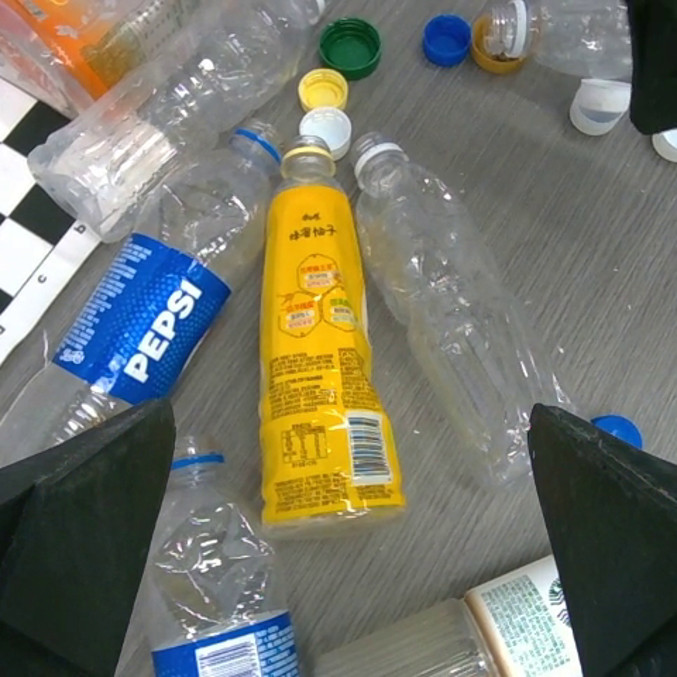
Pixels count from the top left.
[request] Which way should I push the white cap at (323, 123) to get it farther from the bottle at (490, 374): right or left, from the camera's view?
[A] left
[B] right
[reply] [A]
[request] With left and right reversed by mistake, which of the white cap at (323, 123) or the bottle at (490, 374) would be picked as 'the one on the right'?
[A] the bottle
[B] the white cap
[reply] [B]
